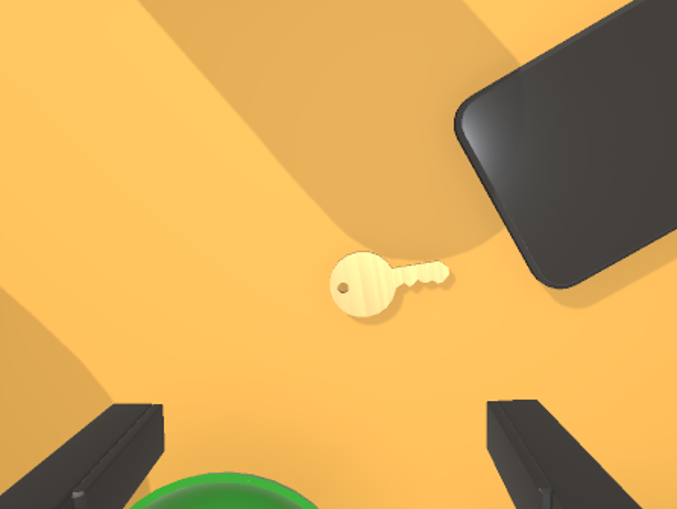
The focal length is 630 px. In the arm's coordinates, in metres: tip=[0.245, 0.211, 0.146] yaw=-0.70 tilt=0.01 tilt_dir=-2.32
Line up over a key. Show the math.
Key: pixel (377, 281)
Going straight down, the gripper lands at: (340, 304)
Offset right in the picture ≈ 0.013 m
Offset up in the picture ≈ 0.008 m
Picture right, in the arm's axes = (cos(yaw), sin(yaw)) = (cos(-0.70), sin(-0.70)) = (0.765, -0.644)
Picture up, in the arm's axes = (-sin(yaw), cos(yaw)) = (0.644, 0.765)
Move = offset right · picture right + offset up · picture up = 0.013 · (0.765, -0.644) + 0.008 · (0.644, 0.765) = (0.015, -0.002) m
Target = tip + move = (0.245, 0.211) + (0.015, -0.002) = (0.260, 0.209) m
Length of the move = √(0.015² + (-0.002)²) = 0.015 m
Lined up before the move (within 0.02 m)? 0.015 < 0.02, so yes
